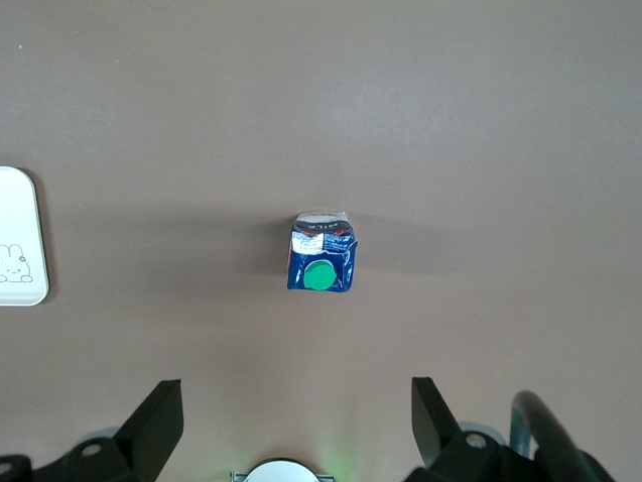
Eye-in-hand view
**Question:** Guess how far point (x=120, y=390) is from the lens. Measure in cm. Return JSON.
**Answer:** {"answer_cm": 67.1}

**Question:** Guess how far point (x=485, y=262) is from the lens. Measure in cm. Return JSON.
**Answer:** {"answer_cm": 61.9}

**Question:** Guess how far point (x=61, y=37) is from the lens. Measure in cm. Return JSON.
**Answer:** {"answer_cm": 55.0}

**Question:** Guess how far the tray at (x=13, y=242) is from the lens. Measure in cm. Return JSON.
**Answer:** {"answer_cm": 60.8}

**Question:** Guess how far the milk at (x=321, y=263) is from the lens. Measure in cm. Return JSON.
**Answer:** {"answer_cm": 41.0}

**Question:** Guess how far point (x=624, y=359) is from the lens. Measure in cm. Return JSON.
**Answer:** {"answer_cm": 65.5}

